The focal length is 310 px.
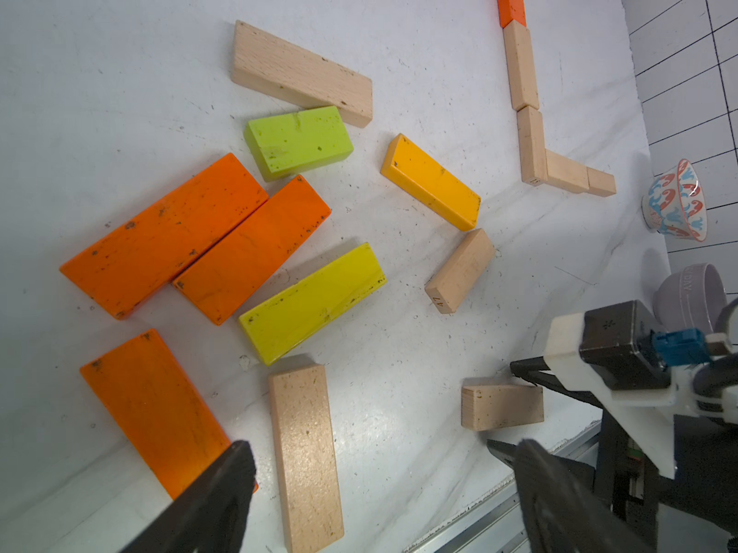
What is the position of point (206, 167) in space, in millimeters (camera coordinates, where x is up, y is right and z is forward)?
(55, -88, 172)

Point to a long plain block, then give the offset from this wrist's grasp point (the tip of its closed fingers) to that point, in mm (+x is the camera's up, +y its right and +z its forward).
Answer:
[306, 455], offset (-40, -36, 74)

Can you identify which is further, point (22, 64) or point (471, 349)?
point (471, 349)

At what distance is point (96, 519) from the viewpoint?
0.440 ft

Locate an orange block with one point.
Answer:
(152, 408)

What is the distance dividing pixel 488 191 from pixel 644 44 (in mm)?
597

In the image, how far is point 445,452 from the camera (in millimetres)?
232

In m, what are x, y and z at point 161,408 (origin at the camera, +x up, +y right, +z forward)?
(-0.055, -0.091, 0.139)

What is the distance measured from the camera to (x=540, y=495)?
0.077m

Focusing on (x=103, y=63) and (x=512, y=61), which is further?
(x=512, y=61)

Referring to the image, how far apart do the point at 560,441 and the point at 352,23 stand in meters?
0.397

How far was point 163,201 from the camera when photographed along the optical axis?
0.148m

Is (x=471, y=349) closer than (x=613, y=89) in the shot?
Yes

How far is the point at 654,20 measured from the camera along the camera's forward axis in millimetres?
563

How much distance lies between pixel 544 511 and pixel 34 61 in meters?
0.247

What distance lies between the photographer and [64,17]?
5.84 inches

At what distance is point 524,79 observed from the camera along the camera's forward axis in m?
0.326

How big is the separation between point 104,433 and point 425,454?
186mm

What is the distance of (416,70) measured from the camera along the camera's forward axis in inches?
10.40
